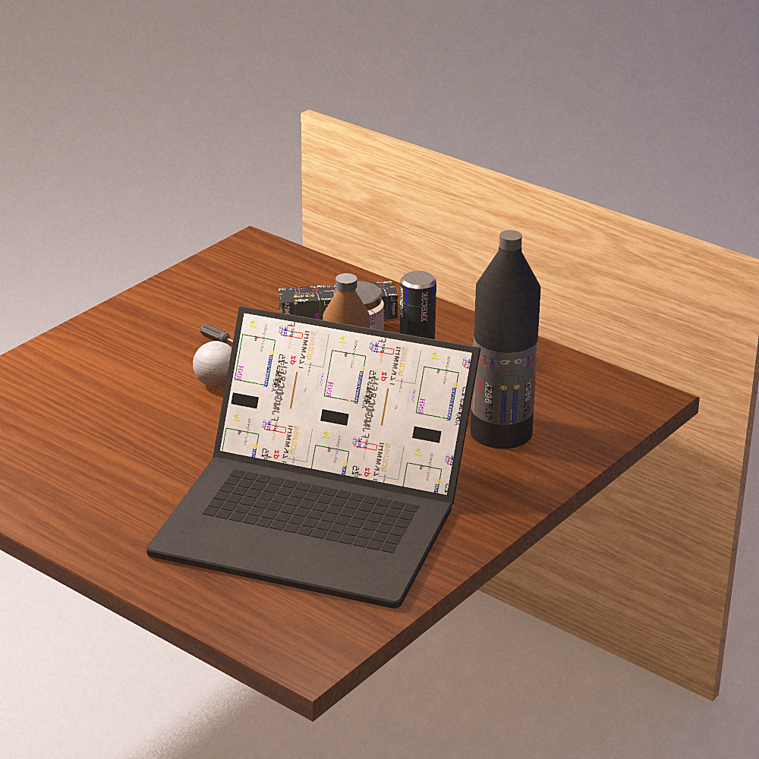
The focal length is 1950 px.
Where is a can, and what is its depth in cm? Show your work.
Pixel: (418, 304)
Edges: (400, 305), (435, 305)
Span in the image = 435 - 400 = 35 px
True span: about 5.1 cm
Depth = focal length * true span / span in the image = 1950 * 5.1 / 35 = 284.1 cm
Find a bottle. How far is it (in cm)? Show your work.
Pixel: (505, 348)
Edges: (473, 337), (537, 341)
Span in the image = sqrt((537 - 473)^2 + (341 - 337)^2) = 64 px
True span: about 8.7 cm
Depth = focal length * true span / span in the image = 1950 * 8.7 / 64 = 265.1 cm
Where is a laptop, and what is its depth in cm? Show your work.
Pixel: (328, 458)
Edges: (217, 431), (456, 482)
Span in the image = sqrt((456 - 217)^2 + (482 - 431)^2) = 244 px
True span: about 34.2 cm
Depth = focal length * true span / span in the image = 1950 * 34.2 / 244 = 273.3 cm
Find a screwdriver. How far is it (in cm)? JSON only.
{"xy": [215, 333], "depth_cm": 295.5}
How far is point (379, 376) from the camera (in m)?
2.610
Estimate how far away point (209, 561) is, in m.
2.464
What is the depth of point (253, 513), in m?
2.553
